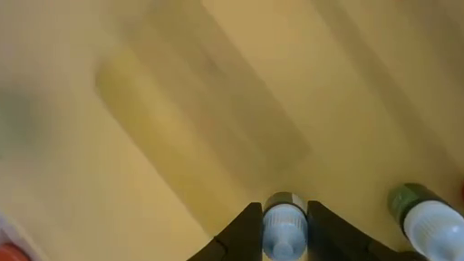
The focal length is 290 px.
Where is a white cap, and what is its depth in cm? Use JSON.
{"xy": [438, 232], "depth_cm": 8.8}
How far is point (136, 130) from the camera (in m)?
0.14
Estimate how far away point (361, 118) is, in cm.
12.4
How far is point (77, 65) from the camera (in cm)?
14.4
